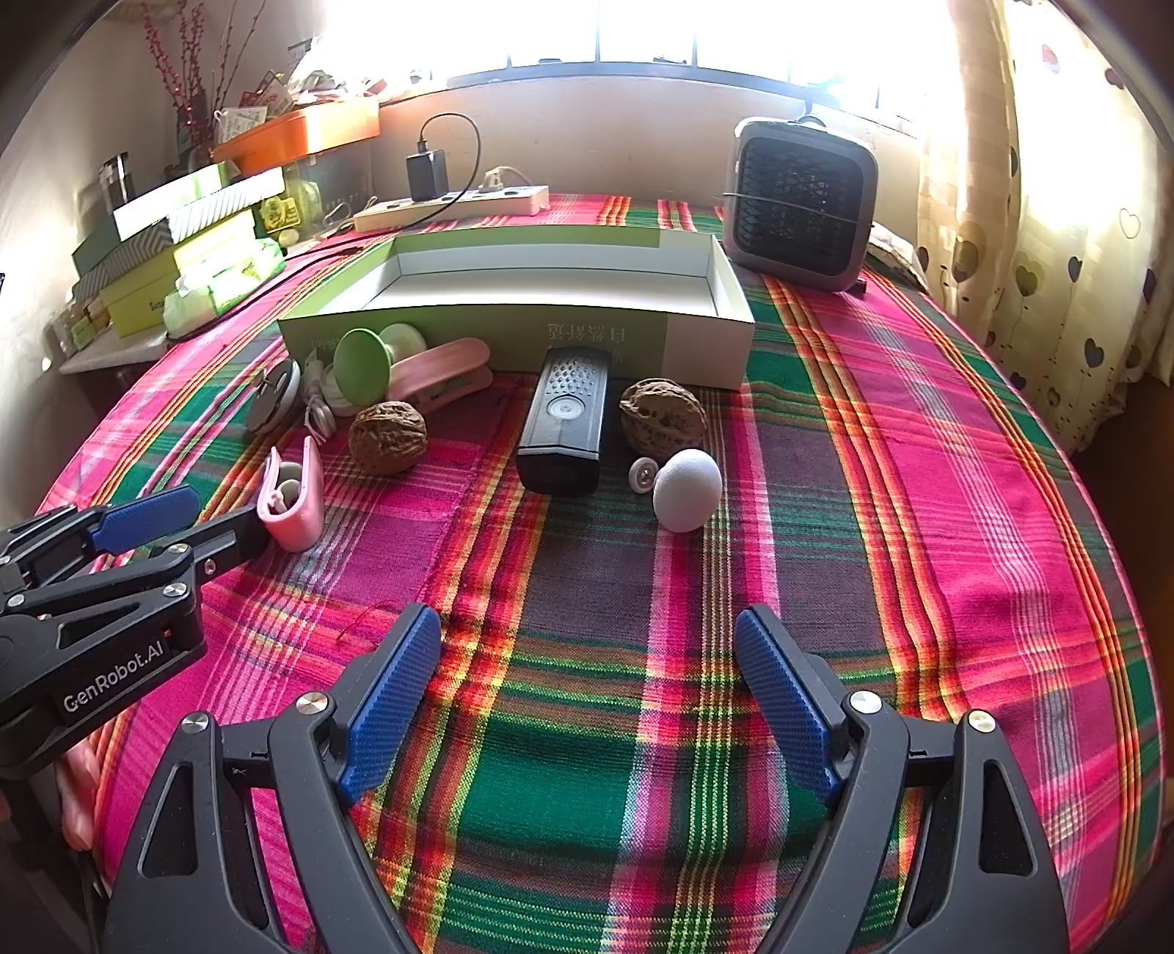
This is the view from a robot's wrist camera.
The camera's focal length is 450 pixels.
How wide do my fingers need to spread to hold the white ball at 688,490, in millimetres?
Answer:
21
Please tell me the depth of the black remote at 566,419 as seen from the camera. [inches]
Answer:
5.8
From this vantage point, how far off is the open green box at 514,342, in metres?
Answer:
0.189
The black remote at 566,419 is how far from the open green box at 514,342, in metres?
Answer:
0.064
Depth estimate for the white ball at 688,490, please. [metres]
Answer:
0.128
